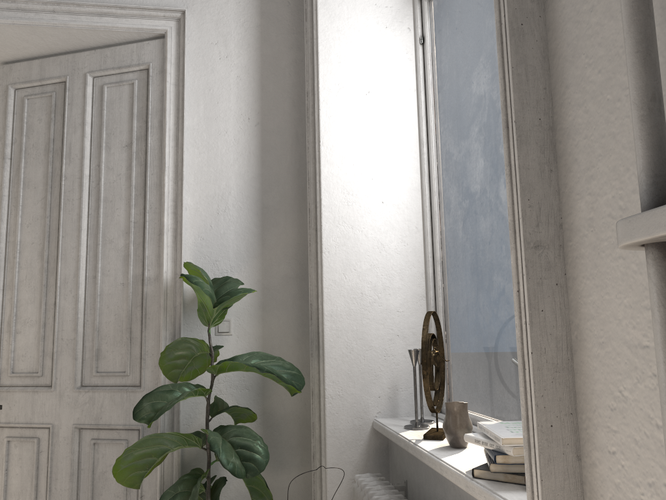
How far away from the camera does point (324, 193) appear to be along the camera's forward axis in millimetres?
2528

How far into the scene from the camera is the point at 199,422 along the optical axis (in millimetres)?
2663

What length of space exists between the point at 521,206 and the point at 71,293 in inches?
107

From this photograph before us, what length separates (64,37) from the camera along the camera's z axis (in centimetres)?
293

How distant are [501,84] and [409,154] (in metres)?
1.92

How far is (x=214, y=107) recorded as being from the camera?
2.89 m

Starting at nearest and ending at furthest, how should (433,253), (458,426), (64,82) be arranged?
(458,426) < (433,253) < (64,82)

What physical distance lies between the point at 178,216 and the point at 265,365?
2.92ft

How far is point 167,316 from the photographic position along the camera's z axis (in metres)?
2.70

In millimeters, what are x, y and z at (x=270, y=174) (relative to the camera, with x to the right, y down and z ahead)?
(-310, -403, 2881)

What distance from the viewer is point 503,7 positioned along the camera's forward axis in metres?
0.72

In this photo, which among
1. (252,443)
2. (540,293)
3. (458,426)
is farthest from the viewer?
(252,443)

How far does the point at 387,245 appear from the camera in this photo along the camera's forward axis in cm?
254

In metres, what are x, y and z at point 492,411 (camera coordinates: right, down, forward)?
(0.55, 0.54, 1.98)

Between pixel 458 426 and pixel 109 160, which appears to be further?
pixel 109 160

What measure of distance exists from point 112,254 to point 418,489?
71.4 inches

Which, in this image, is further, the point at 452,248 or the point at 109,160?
the point at 109,160

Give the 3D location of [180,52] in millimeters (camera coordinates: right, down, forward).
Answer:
(-760, -1009, 2876)

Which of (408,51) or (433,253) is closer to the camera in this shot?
(433,253)

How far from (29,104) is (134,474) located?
2024 millimetres

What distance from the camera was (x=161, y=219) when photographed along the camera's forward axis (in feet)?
9.08

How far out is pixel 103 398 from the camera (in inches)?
108

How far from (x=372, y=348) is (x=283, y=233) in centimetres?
76
